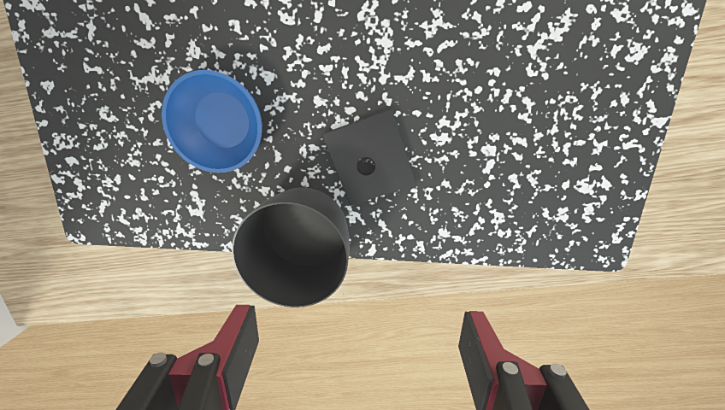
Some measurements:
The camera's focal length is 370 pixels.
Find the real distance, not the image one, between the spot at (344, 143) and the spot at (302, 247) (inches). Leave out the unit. 5
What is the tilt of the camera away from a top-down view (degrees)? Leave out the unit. 20
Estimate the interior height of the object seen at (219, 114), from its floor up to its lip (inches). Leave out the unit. 1
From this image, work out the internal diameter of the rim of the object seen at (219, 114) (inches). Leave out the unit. 4
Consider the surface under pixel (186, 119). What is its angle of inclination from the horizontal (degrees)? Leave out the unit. 44
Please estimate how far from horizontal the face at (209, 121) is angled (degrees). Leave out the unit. 0
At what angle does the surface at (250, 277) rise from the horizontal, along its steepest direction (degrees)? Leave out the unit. 88
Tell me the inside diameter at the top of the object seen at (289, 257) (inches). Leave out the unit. 5
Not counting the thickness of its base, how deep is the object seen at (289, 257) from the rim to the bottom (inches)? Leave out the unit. 3
